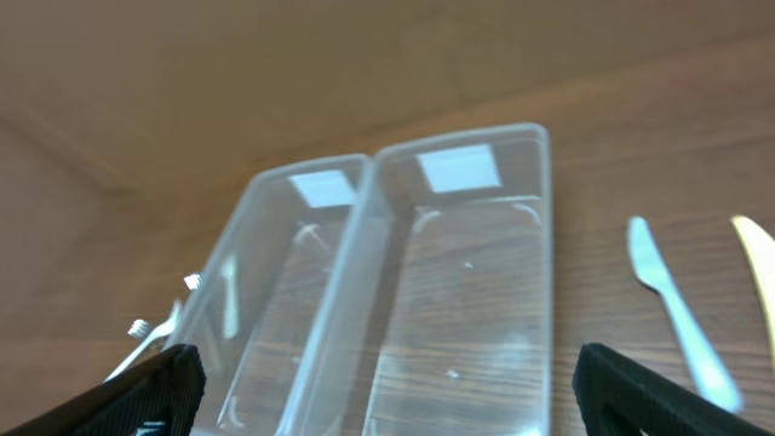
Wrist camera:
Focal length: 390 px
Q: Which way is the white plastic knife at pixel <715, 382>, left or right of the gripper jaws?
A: Right
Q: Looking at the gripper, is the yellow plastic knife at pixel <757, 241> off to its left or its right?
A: Right
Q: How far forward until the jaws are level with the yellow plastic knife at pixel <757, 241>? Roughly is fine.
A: 21 cm
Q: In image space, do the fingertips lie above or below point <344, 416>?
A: Above
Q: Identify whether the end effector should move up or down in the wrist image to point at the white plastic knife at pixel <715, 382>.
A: Down
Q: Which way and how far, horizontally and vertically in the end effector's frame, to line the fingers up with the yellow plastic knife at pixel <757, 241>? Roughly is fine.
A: Right by 31 cm; down by 8 cm
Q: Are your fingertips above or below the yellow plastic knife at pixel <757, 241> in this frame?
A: Below
